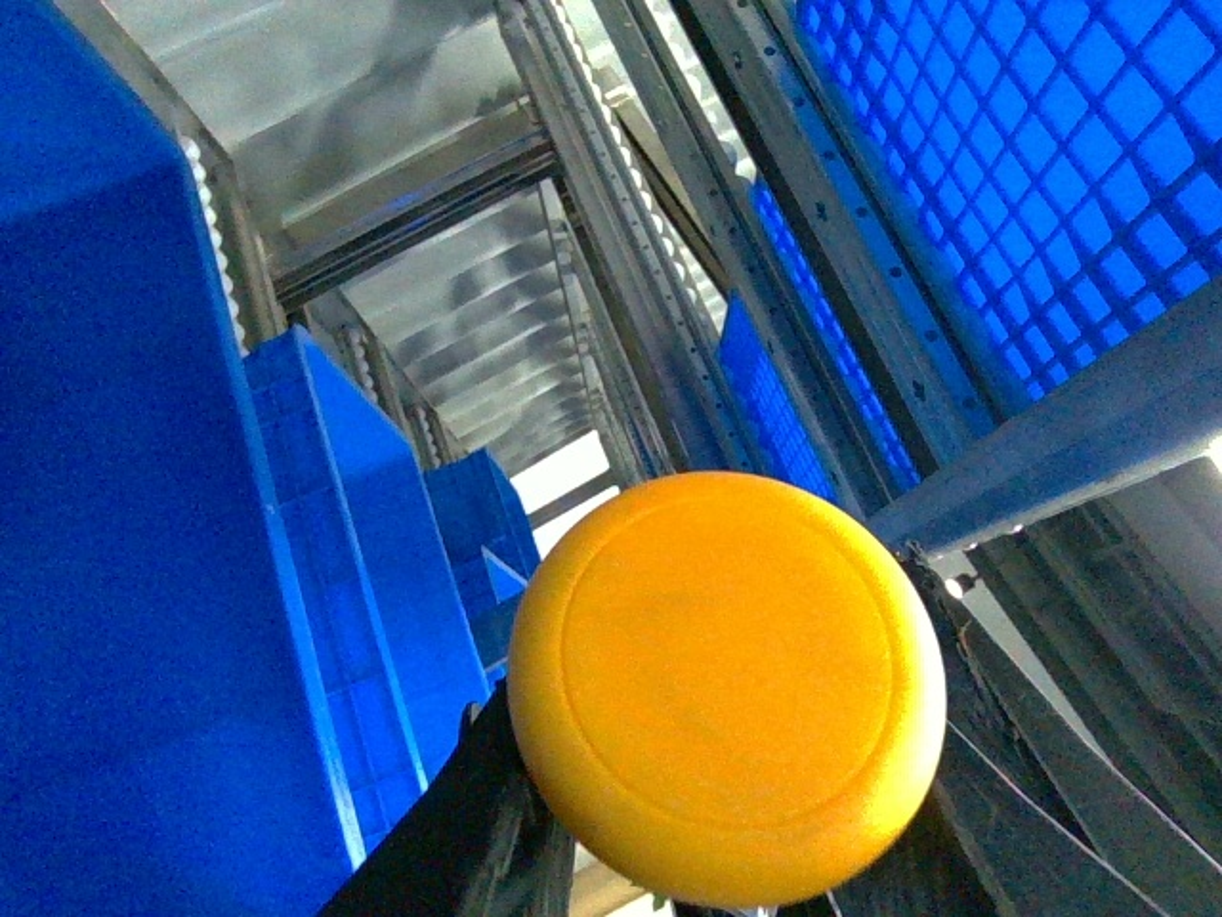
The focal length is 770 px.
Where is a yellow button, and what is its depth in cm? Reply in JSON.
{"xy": [736, 688], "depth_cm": 6.4}
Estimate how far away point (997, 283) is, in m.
0.344
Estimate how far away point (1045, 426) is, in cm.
22.7
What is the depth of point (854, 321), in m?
0.450
